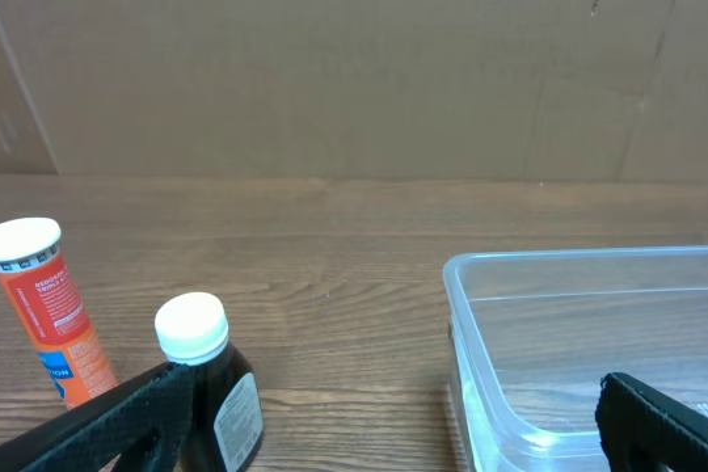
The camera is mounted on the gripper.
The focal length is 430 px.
- tool tip to the container near <687, 316> along axis: 175 mm
- Euclidean distance to the white cap near <22, 236> from fingertips: 212 mm
- required lateral move for the container near <687, 316>: Right
